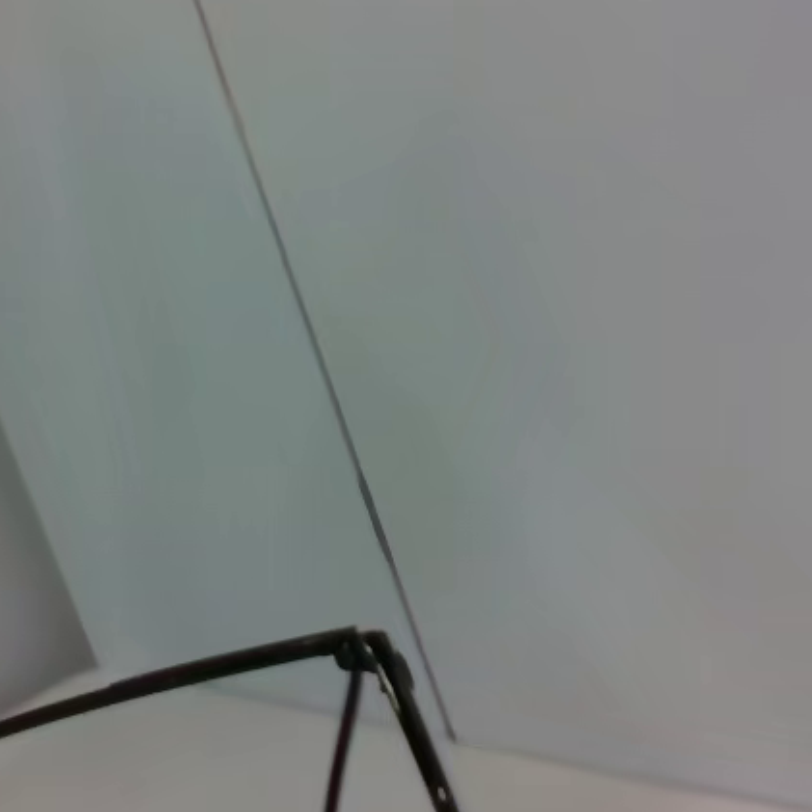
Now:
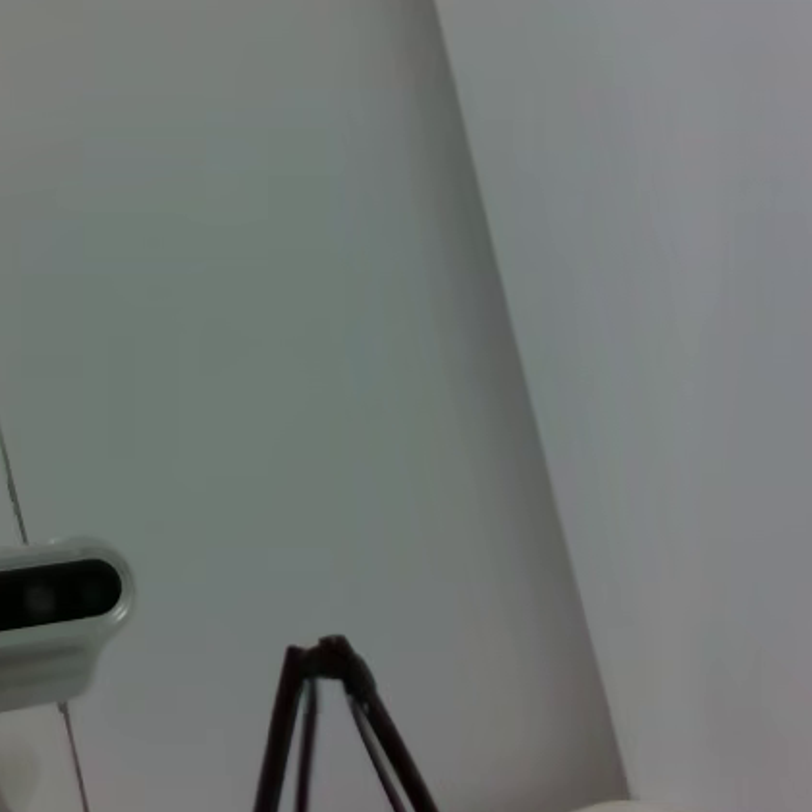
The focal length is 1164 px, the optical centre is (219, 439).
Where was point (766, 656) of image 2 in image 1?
[169, 523]
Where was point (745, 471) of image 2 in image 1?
[127, 374]
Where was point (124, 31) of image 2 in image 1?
out of view
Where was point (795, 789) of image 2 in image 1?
[207, 624]
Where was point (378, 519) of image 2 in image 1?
out of view
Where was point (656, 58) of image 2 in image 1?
out of view
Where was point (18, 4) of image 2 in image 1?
out of view
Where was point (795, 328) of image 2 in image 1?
[136, 253]
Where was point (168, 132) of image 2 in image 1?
out of view
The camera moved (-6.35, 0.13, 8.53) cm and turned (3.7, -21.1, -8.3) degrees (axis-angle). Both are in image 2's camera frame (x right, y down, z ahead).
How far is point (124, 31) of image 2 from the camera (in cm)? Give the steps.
In image 1: out of view, so can't triangulate
Depth by eye ≈ 73.9 cm
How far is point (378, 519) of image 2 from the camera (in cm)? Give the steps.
In image 1: out of view, so can't triangulate
Depth by eye ≈ 78.4 cm
